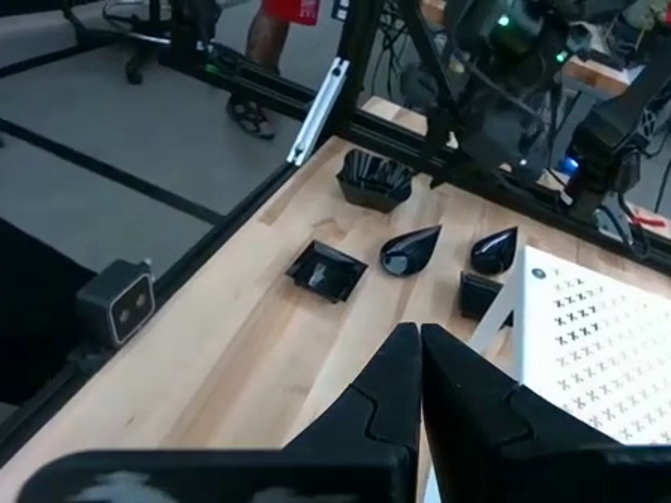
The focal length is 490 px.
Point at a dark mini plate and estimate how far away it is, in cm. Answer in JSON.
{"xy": [324, 271], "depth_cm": 46.4}
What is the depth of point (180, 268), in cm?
43.3
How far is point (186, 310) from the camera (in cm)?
40.2
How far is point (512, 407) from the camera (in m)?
0.068
